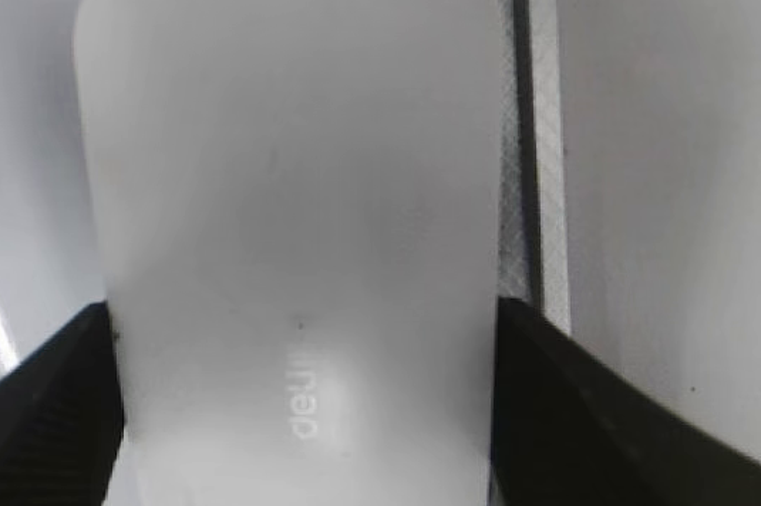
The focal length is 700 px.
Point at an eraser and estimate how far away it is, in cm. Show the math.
Position in the image: (292, 169)
Endpoints: (101, 247), (497, 247)
Size in pixels = 497 − 101 = 396 px
Physical size ≈ 6.0 cm
Depth = focal length × physical size ÷ size in pixels = 700 × 6.0 ÷ 396 = 10.6 cm
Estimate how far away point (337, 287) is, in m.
0.107
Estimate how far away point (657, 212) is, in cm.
14.4
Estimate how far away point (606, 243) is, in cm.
14.7
